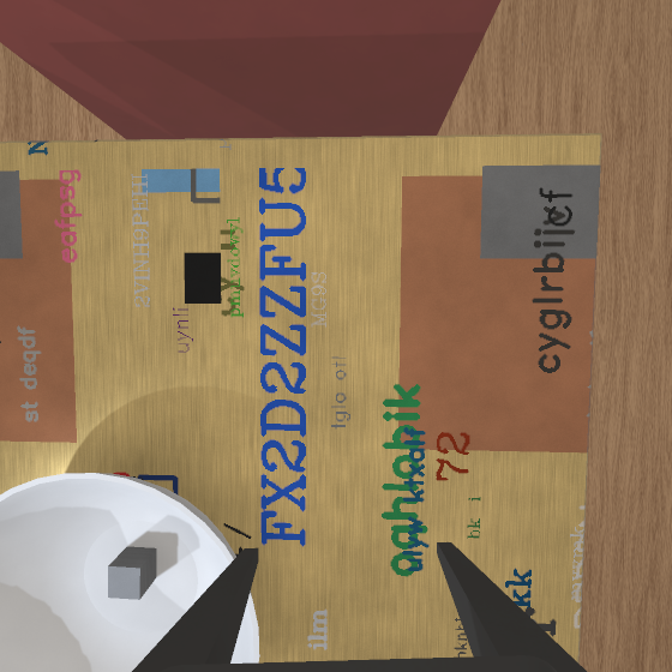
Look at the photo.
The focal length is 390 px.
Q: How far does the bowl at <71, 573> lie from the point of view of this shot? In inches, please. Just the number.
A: 9.9
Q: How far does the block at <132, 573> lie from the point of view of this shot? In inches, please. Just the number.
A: 9.1
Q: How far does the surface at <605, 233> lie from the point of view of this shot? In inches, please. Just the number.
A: 35.5
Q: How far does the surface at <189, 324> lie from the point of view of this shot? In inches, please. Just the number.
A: 9.6
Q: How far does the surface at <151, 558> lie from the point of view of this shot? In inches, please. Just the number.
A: 9.6
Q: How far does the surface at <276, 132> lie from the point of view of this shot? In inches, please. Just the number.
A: 28.5
